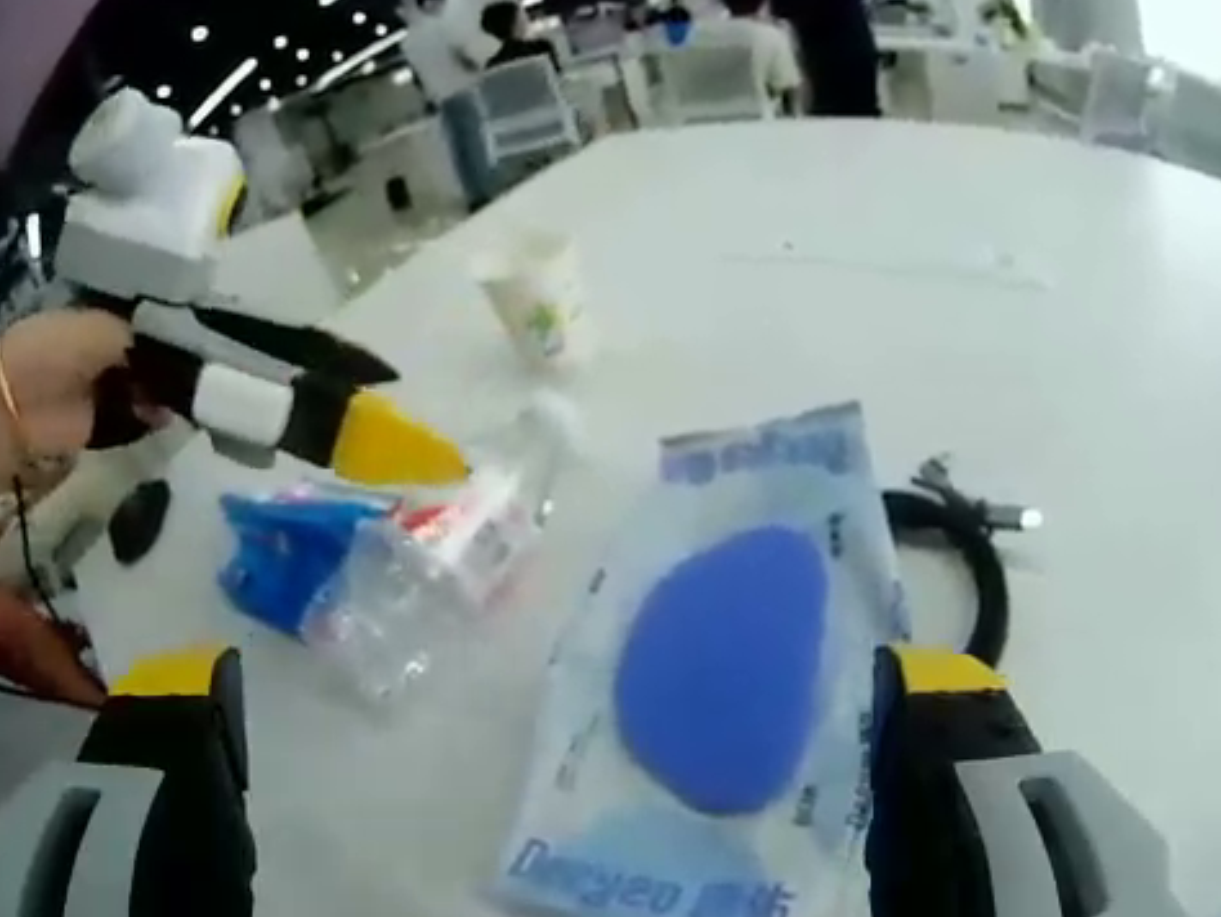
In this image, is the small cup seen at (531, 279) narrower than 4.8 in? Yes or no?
yes
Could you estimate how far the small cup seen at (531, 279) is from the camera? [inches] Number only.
13.5
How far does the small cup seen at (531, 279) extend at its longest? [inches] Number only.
3.7
